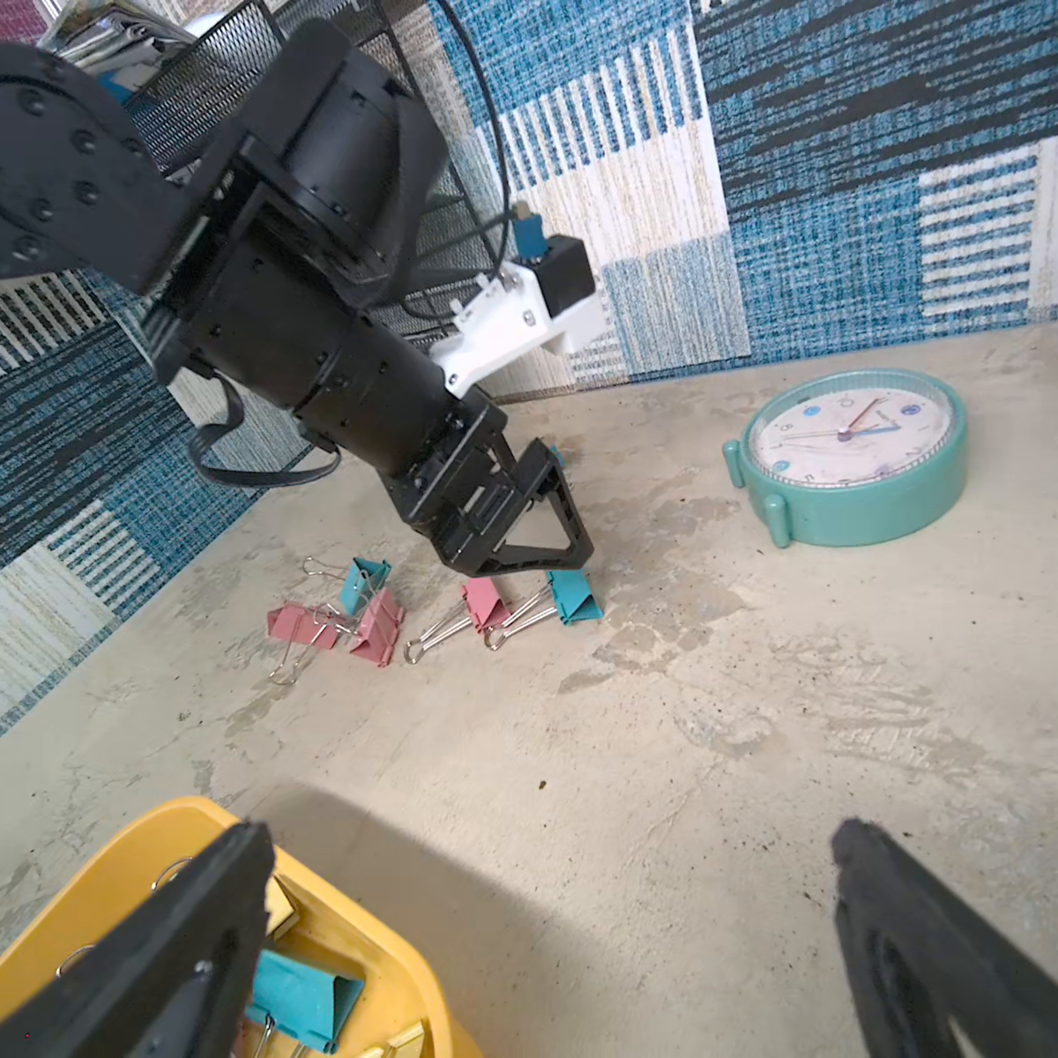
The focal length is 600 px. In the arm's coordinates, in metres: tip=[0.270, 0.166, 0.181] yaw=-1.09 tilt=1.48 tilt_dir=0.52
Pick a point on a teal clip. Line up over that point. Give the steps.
Teal clip: pixel (305, 997)
Going straight down, the gripper lands: below the image
Offset right in the image ≈ -0.174 m
Offset up in the image ≈ 0.062 m
Image right, in the arm's axes = (cos(yaw), sin(yaw)) = (cos(-1.09), sin(-1.09)) = (0.462, -0.887)
Image up, in the arm's axes = (-sin(yaw), cos(yaw)) = (0.887, 0.462)
Move = offset right × image right + offset up × image up = -0.174 × (0.462, -0.887) + 0.062 × (0.887, 0.462) = (-0.025, 0.183) m
New position = tip + move = (0.270, 0.166) + (-0.025, 0.183) = (0.245, 0.349) m
Length of the move = √((-0.025)² + 0.183²) = 0.185 m
Already lined up (within 0.02 m)? 0.185 ≥ 0.02, so no
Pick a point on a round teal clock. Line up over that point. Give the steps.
Round teal clock: pixel (845, 460)
Going straight down, the gripper lands: below the image
Offset right in the image ≈ 0.137 m
Offset up in the image ≈ 0.267 m
Image right, in the arm's axes = (cos(yaw), sin(yaw)) = (cos(-1.09), sin(-1.09)) = (0.462, -0.887)
Image up, in the arm's axes = (-sin(yaw), cos(yaw)) = (0.887, 0.462)
Move = offset right × image right + offset up × image up = 0.137 × (0.462, -0.887) + 0.267 × (0.887, 0.462) = (0.300, 0.002) m
New position = tip + move = (0.270, 0.166) + (0.300, 0.002) = (0.570, 0.168) m
Length of the move = √(0.300² + 0.002²) = 0.300 m
Already lined up (within 0.02 m)? 0.300 ≥ 0.02, so no
